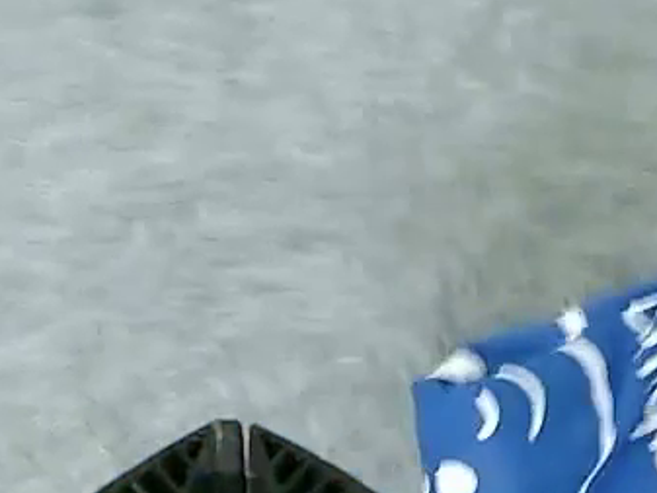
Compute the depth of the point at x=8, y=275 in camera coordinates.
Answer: ~26.6cm
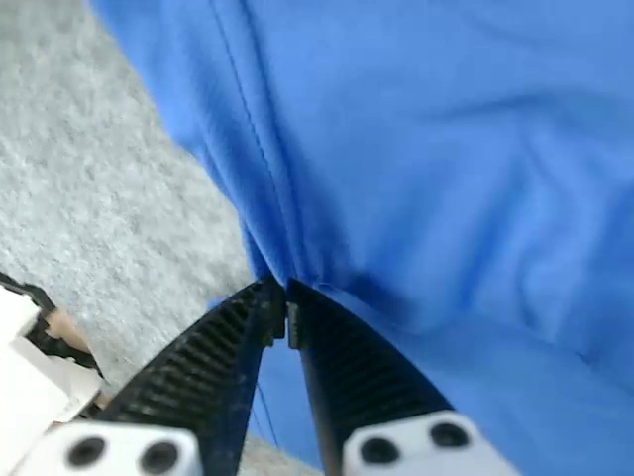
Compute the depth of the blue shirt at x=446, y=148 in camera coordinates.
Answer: ~10.5cm
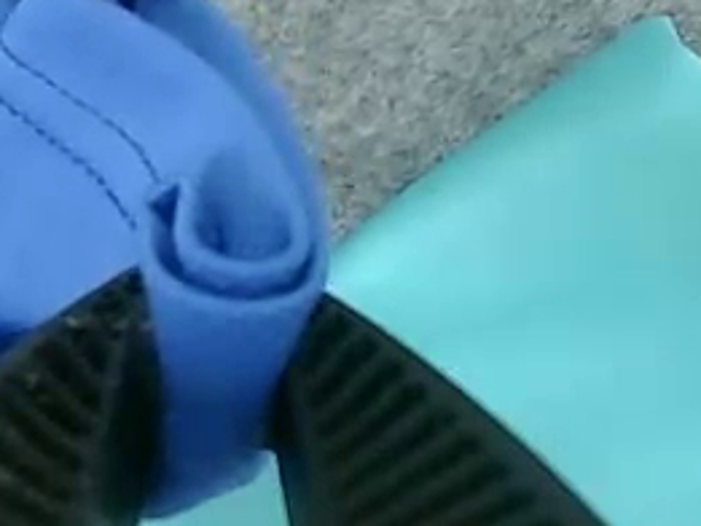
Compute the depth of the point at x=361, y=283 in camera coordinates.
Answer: ~23.2cm
